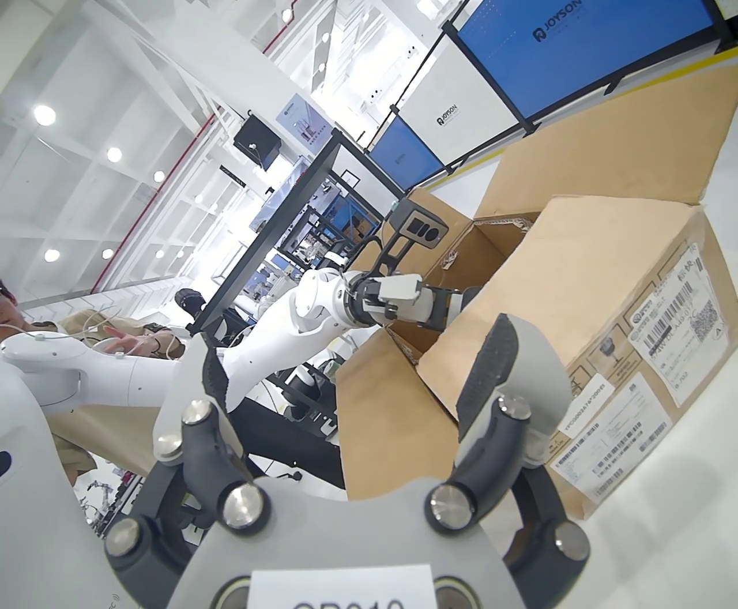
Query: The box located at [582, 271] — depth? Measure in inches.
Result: That's 8.3 in.
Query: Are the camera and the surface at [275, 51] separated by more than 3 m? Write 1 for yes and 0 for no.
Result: 1
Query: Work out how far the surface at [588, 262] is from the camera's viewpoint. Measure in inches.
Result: 8.3 in.
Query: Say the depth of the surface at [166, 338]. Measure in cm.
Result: Somewhere near 90.2 cm.
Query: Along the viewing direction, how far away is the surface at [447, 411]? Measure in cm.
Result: Close to 25.3 cm.
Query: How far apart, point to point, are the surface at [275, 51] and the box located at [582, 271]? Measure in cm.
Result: Just about 562.3 cm.
